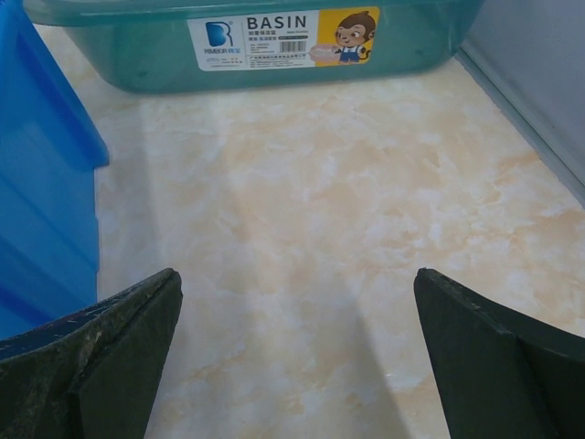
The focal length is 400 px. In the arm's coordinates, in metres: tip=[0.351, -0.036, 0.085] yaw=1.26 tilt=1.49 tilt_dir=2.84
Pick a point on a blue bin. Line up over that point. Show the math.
Blue bin: at (13, 150)
Where the gripper would land: (306, 341)
Gap right in the picture ≈ -0.120 m
Gap up in the picture ≈ 0.049 m
Picture right, in the arm's axes = (cos(yaw), sin(yaw)) = (cos(1.26), sin(1.26)) = (0.306, 0.952)
Picture up, in the arm's axes = (-sin(yaw), cos(yaw)) = (-0.952, 0.306)
Move = gap right * picture right + gap up * picture up = -0.120 * (0.306, 0.952) + 0.049 * (-0.952, 0.306) = (-0.083, -0.099) m
Target = tip + move = (0.351, -0.036) + (-0.083, -0.099) = (0.268, -0.135) m
Length of the move = sqrt((-0.083)^2 + (-0.099)^2) = 0.129 m
Lined up to begin with (within 0.02 m)? 0.129 >= 0.02, so no
